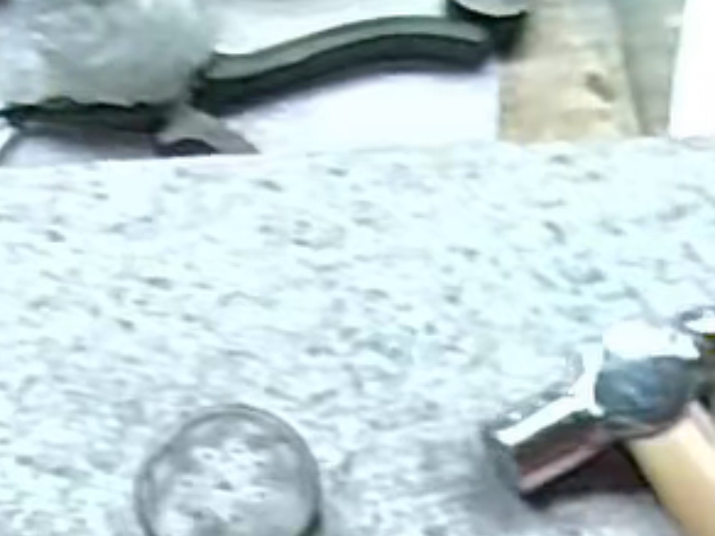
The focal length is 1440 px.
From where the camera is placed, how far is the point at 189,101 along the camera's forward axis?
45.9 cm

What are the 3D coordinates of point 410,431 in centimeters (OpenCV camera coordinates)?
(1.2, 3.7, 32.7)

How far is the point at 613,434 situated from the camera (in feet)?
1.020

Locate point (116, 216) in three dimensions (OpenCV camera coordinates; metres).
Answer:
(-0.059, -0.013, 0.353)

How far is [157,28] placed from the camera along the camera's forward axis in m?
0.435

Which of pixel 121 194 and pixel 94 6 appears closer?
pixel 121 194

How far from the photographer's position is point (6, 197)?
35.6cm

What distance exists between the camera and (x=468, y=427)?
327mm

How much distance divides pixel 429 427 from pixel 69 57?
0.176 metres

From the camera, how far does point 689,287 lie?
0.347 meters

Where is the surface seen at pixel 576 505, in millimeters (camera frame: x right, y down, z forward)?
(48, 52, 319)

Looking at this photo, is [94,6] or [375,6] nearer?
[94,6]

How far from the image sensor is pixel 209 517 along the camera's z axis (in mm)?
295

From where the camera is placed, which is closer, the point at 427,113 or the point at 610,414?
the point at 610,414

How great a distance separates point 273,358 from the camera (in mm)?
334

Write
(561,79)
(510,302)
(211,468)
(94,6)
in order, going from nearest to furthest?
(211,468) → (510,302) → (94,6) → (561,79)

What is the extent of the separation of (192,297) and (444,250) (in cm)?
6.2

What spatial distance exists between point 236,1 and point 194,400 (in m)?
0.184

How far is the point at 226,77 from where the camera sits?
45.9cm

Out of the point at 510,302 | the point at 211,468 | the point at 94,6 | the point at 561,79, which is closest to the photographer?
the point at 211,468

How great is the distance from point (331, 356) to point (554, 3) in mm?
198

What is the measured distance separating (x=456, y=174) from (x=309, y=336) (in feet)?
0.188

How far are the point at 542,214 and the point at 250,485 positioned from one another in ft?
0.344
